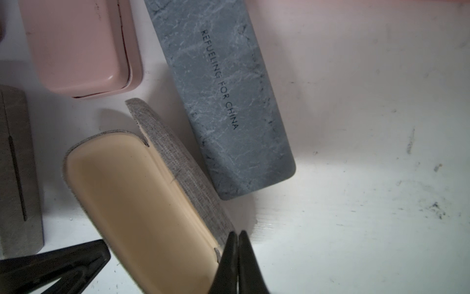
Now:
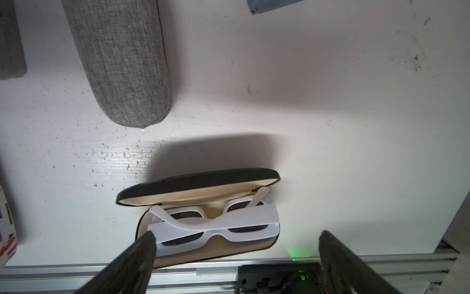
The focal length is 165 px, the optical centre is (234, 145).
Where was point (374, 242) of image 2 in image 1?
out of view
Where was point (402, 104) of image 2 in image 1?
[428, 256]
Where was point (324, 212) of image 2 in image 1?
out of view
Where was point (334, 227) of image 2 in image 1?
out of view
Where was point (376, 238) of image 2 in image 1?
out of view
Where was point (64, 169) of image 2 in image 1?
out of view
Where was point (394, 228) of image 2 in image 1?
out of view
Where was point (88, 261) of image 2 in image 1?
out of view
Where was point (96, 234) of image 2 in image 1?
out of view
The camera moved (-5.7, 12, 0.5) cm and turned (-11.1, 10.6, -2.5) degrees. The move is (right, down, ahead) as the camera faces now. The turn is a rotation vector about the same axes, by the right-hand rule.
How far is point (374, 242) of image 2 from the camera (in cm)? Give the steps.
Match in image 1: out of view, so can't triangulate
Depth ≈ 27.3 cm
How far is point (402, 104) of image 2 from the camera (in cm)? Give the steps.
Match in image 1: (428, 256)
Lens distortion: small, but non-square pixels can throw off triangulation
Depth ≈ 20.2 cm
